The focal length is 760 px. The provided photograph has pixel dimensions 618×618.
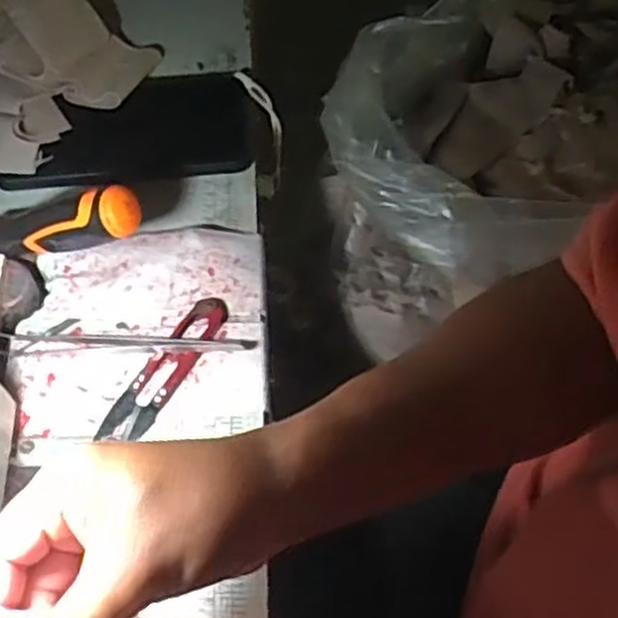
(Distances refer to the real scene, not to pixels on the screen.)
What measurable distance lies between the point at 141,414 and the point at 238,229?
13.6cm

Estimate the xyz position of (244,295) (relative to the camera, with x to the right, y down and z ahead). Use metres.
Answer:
(-0.039, -0.008, 0.457)

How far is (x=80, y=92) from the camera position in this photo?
0.500 metres

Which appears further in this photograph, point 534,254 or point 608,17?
point 608,17

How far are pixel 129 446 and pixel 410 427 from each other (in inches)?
4.46

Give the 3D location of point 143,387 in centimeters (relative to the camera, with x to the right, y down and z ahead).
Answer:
(-9.3, 4.4, 42.3)

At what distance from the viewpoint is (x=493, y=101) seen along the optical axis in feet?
1.828

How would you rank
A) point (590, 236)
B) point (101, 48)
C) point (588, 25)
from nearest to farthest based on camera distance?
point (590, 236), point (101, 48), point (588, 25)

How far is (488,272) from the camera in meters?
0.443

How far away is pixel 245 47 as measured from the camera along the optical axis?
571 mm

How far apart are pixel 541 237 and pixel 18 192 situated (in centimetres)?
32.7

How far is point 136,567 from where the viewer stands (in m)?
0.242

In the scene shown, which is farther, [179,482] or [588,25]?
[588,25]

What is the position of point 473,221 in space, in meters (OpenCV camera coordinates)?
(0.095, -0.051, 0.440)

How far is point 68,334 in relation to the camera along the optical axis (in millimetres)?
436

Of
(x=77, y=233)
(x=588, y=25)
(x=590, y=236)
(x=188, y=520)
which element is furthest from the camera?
(x=588, y=25)

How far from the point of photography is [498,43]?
0.585 metres

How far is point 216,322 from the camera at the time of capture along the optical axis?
0.445 metres

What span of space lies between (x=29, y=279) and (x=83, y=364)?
73 millimetres

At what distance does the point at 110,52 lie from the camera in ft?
1.744

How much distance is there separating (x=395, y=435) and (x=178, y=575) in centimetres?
10.4

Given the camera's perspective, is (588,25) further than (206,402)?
Yes
